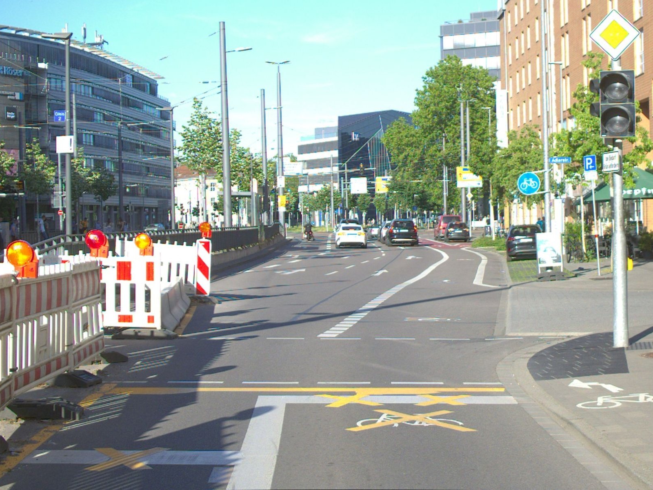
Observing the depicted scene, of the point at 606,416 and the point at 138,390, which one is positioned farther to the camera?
the point at 138,390

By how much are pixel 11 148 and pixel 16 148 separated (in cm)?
23

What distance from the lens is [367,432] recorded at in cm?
1014

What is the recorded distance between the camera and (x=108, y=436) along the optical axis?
32.5 feet

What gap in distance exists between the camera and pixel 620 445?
9.24m

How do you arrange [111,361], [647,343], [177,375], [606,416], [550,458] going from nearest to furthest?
[550,458] → [606,416] → [177,375] → [111,361] → [647,343]

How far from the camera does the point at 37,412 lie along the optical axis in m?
10.5

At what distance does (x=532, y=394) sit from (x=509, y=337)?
6.27 metres

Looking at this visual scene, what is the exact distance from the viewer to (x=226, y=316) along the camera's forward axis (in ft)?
74.5

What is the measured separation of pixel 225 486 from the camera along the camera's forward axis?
8.10m

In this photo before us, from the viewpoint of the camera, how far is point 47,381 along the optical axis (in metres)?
11.6

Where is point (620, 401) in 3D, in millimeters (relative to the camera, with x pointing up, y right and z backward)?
(-1265, 2386, -11348)

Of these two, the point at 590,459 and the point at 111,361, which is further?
the point at 111,361

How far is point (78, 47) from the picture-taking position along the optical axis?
83.7 feet

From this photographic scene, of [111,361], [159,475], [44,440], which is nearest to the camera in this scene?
[159,475]

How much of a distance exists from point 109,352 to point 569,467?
22.9 feet

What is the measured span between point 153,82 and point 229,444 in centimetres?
5088

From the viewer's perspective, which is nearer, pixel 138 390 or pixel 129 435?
pixel 129 435

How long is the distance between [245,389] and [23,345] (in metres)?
2.65

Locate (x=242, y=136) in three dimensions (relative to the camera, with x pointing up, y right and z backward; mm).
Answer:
(5026, -3936, -65386)

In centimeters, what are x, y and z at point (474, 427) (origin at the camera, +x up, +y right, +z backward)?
(-136, 111, -1047)

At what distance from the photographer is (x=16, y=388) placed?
10389mm

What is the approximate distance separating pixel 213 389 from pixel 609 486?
5.18 meters
